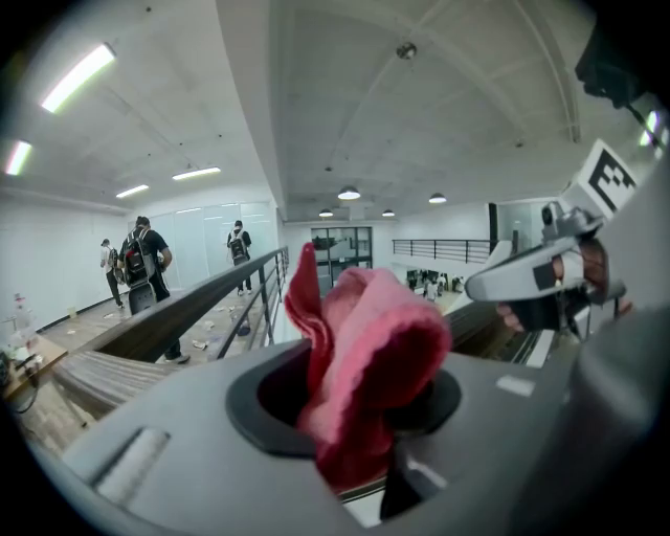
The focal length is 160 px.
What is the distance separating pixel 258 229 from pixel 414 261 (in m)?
6.834

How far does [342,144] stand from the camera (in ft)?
11.680

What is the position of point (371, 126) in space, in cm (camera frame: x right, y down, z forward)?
(80.2, -302.0, 286.8)

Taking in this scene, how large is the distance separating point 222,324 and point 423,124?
215.33 inches

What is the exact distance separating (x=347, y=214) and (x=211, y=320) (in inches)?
257.08

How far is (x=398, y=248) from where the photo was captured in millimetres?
8399

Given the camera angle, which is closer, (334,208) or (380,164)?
(380,164)

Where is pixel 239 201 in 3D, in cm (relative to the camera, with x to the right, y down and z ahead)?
(-271.0, -163.3, 386.1)

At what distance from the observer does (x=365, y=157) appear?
4174 millimetres

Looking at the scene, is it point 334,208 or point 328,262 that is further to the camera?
point 328,262

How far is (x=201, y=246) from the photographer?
3601 mm

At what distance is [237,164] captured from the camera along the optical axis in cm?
358.5

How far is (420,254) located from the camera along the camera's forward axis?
6.834 meters

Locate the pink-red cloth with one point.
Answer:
[361,347]

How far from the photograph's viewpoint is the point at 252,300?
868 mm

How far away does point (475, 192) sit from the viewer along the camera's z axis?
3.872 m

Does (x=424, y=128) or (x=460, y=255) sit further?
(x=460, y=255)

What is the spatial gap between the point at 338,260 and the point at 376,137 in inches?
237.70
